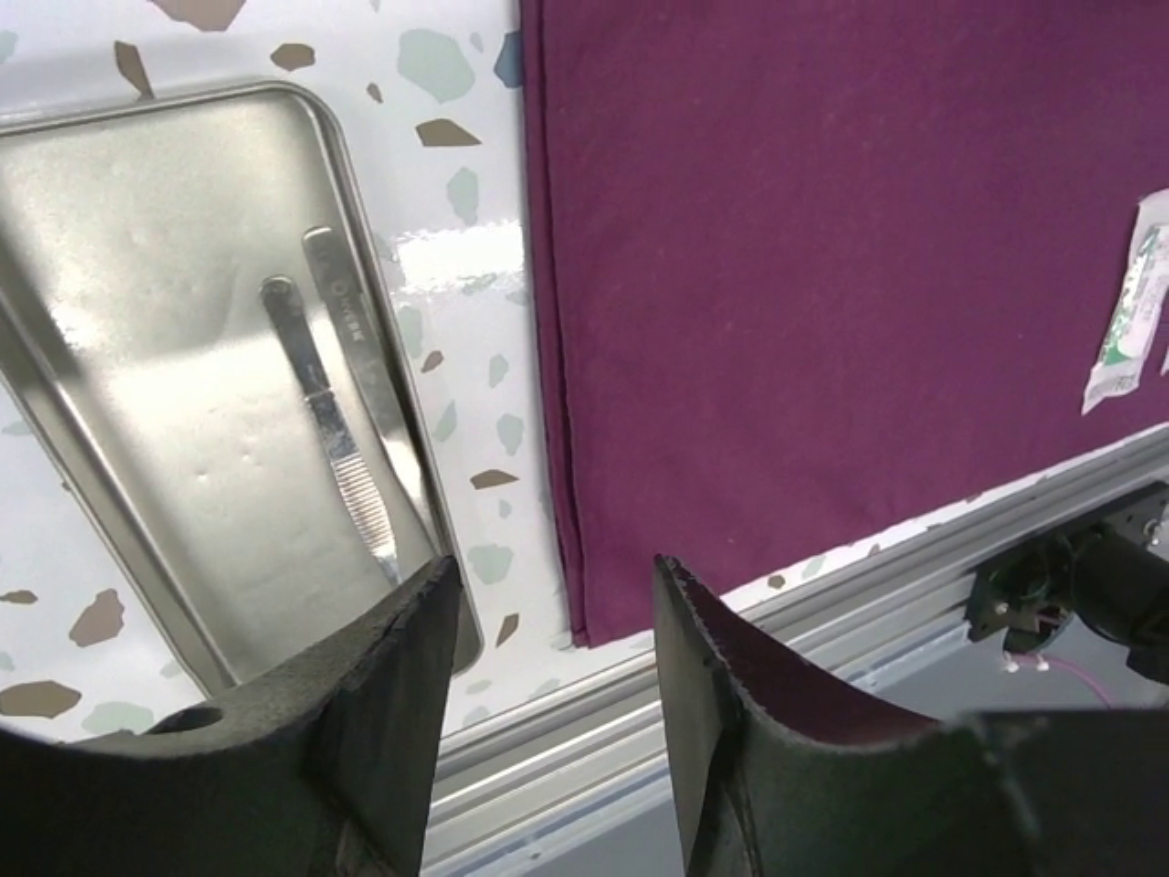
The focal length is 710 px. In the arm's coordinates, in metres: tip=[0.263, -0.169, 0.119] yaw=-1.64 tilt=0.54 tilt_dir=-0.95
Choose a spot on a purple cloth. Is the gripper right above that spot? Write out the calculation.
Purple cloth: pixel (833, 227)
Going straight down, the gripper lands at: (427, 372)
Offset right in the picture ≈ 0.163 m
Offset up in the picture ≈ 0.034 m
Picture right, in the arm's axes = (cos(yaw), sin(yaw)) = (cos(-1.64), sin(-1.64)) = (-0.069, -0.998)
Picture up, in the arm's axes = (-sin(yaw), cos(yaw)) = (0.998, -0.069)
Move = offset right · picture right + offset up · picture up = 0.163 · (-0.069, -0.998) + 0.034 · (0.998, -0.069) = (0.023, -0.165) m
New position = tip + move = (0.263, -0.169) + (0.023, -0.165) = (0.286, -0.334) m
Distance to move = √(0.023² + (-0.165)²) = 0.167 m
Lined up (within 0.02 m)? 0.167 ≥ 0.02, so no
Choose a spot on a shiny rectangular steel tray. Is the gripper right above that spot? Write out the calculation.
Shiny rectangular steel tray: pixel (148, 214)
Going straight down, the gripper lands at: (427, 372)
Offset right in the picture ≈ -0.067 m
Offset up in the picture ≈ 0.056 m
Picture right, in the arm's axes = (cos(yaw), sin(yaw)) = (cos(-1.64), sin(-1.64)) = (-0.069, -0.998)
Picture up, in the arm's axes = (-sin(yaw), cos(yaw)) = (0.998, -0.069)
Move = offset right · picture right + offset up · picture up = -0.067 · (-0.069, -0.998) + 0.056 · (0.998, -0.069) = (0.061, 0.063) m
New position = tip + move = (0.263, -0.169) + (0.061, 0.063) = (0.324, -0.106) m
Distance to move = √(0.061² + 0.063²) = 0.088 m
Lined up (within 0.02 m)? 0.088 ≥ 0.02, so no
